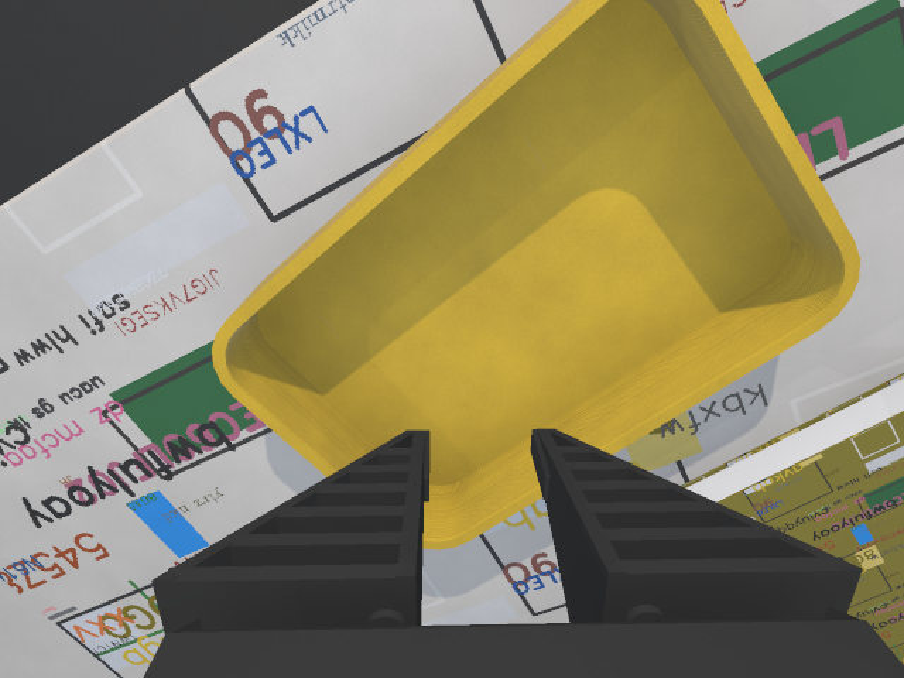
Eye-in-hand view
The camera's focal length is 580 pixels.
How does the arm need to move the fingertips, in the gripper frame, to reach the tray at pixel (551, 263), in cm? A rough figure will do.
right 3 / up 2 / forward 10
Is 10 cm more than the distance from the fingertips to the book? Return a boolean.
false
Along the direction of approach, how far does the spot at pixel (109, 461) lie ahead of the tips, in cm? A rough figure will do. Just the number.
12
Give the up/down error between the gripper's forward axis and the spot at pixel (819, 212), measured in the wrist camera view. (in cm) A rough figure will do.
up 4
